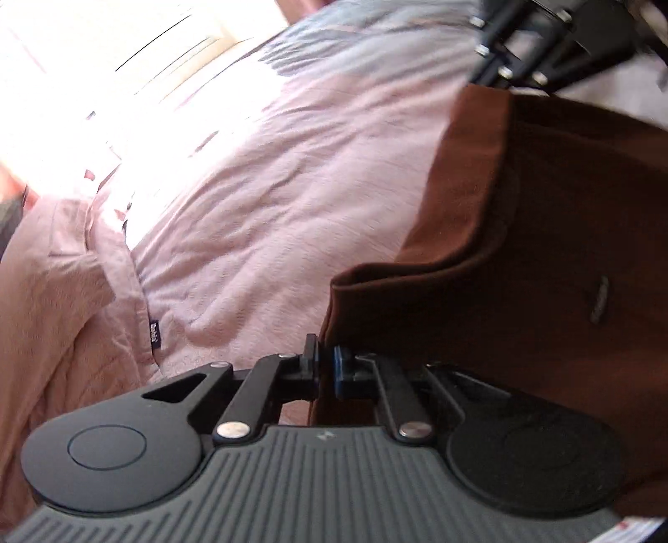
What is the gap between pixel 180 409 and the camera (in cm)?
6.4

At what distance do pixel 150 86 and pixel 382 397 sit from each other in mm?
2325

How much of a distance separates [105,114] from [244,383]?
88.49 inches

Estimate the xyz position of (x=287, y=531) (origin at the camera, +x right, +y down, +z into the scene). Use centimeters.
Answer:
(-0.7, 4.1, 3.6)

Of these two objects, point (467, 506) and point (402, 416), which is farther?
point (402, 416)

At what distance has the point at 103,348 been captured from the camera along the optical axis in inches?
10.53

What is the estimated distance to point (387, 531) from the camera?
0.036 meters

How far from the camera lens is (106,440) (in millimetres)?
47

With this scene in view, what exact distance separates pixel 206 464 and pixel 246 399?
0.079 feet

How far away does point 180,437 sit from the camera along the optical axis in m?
0.054

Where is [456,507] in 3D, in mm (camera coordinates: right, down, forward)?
(21, 40, 38)

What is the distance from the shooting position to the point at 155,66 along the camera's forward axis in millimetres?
1510

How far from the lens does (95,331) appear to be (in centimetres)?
27.3

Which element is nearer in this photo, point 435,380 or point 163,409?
point 163,409

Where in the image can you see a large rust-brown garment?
(521, 233)

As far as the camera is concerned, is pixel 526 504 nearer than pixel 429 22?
Yes

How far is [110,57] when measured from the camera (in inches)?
49.36

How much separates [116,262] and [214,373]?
0.405m

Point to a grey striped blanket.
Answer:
[368,37]
